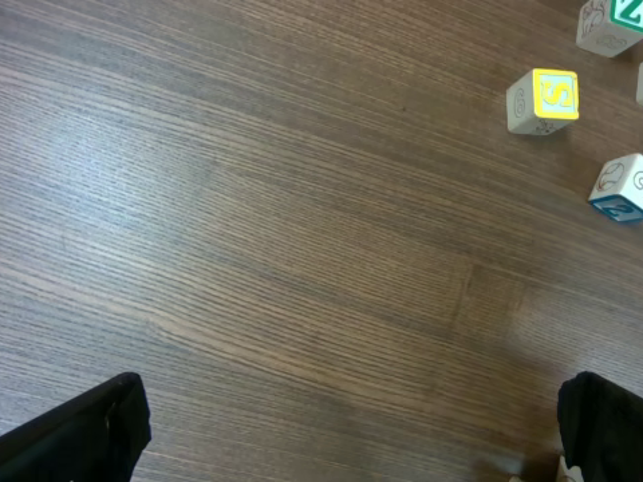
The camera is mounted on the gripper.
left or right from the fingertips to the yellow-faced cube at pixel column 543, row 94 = right
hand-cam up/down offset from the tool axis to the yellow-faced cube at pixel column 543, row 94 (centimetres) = up: 3.9
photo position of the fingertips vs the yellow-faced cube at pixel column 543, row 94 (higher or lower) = lower
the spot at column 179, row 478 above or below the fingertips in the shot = below
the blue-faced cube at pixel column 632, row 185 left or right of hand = right
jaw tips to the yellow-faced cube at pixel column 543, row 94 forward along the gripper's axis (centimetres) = 19.4
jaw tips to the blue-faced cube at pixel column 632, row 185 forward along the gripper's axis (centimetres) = 17.9
